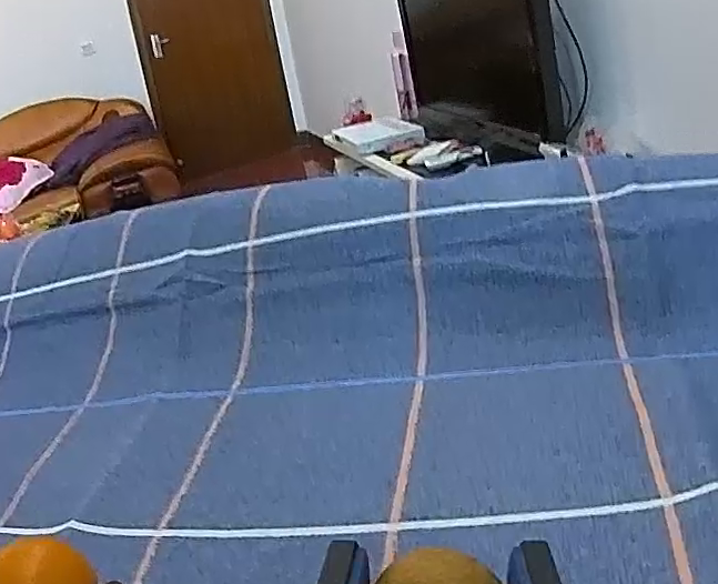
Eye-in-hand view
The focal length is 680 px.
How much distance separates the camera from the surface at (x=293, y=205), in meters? The depth is 0.366 meters.
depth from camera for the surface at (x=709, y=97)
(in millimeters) 1157 millimeters, roughly.
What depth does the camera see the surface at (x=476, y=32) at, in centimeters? About 166.0 centimeters from the camera.
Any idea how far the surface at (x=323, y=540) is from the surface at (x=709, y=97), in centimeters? Best guess: 125.3 centimeters.
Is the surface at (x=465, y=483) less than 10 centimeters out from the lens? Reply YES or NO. NO
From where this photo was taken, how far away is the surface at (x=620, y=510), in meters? The camera is 0.195 meters from the surface at (x=620, y=510).
